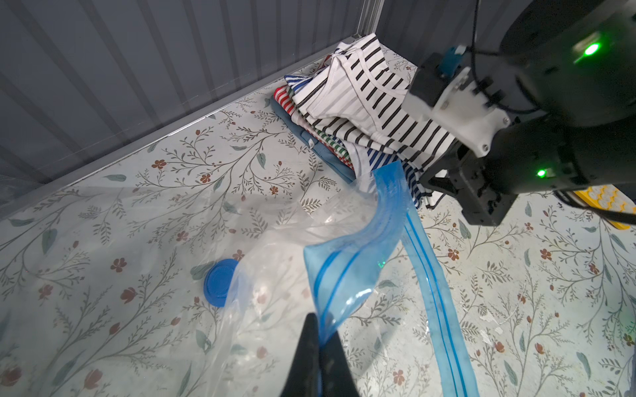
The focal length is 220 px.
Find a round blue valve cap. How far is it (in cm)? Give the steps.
Pixel: (220, 281)
Opposite edges: (205, 276), (230, 284)
Size in the image = √((230 - 205)² + (284 - 276)²) = 26 px
Actual size ≈ 3.1 cm
Distance = focal length · actual size / size in the image = 220 · 3.1 / 26 = 26.2 cm
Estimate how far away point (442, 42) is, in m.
0.545
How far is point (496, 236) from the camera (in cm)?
36.0
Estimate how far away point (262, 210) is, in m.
0.330
